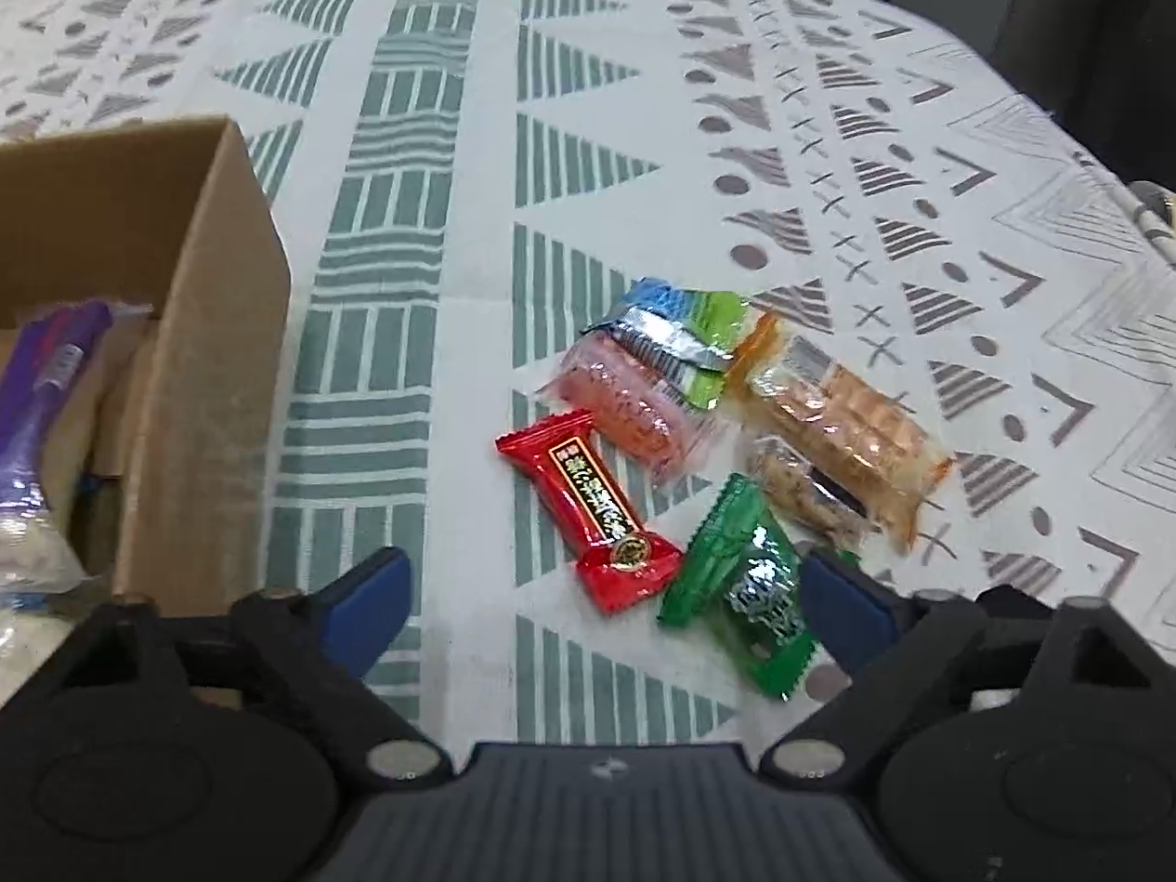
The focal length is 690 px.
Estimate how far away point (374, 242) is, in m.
0.284
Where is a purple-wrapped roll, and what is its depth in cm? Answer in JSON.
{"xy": [27, 459], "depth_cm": 14.2}
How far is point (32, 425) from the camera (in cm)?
15.1
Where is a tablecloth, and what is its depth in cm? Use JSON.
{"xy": [450, 162], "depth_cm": 31.5}
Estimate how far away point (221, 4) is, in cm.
36.5
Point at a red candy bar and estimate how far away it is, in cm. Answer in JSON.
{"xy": [589, 510], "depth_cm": 22.4}
